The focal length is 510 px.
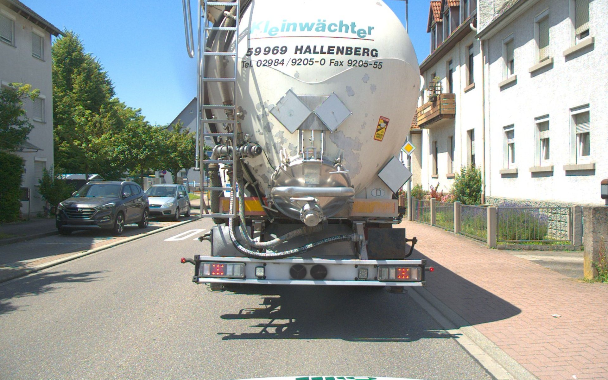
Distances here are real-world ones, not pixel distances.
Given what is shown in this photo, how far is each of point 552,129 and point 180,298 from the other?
39.7 feet

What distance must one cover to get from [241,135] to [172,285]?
3541 mm

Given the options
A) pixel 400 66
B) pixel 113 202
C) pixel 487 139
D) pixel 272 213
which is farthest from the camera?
pixel 487 139

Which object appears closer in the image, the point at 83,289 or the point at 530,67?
the point at 83,289

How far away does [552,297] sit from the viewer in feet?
21.8

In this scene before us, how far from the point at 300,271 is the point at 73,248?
32.1ft

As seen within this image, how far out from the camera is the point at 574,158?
1374 cm

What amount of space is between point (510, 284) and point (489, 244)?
4318mm

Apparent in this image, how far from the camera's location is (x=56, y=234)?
15981 mm

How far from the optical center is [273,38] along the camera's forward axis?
17.2ft

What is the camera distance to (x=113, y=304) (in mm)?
6723

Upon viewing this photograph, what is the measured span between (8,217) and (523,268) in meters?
17.1

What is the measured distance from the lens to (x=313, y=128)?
5095 mm

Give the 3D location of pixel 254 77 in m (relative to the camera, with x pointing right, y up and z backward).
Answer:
(-0.56, 1.06, -5.23)

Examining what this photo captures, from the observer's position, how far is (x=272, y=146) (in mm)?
5259

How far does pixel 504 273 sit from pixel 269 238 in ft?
15.7

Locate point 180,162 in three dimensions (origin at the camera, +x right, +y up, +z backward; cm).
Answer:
(-830, 149, -3298)

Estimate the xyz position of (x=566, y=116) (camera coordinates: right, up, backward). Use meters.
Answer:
(7.03, 1.83, -13.94)

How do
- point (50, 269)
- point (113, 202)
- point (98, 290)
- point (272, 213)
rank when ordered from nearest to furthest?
point (272, 213) → point (98, 290) → point (50, 269) → point (113, 202)

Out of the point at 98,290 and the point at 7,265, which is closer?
the point at 98,290

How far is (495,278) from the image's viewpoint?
8.18 meters

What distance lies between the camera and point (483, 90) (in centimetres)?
1983

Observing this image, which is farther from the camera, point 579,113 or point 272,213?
point 579,113
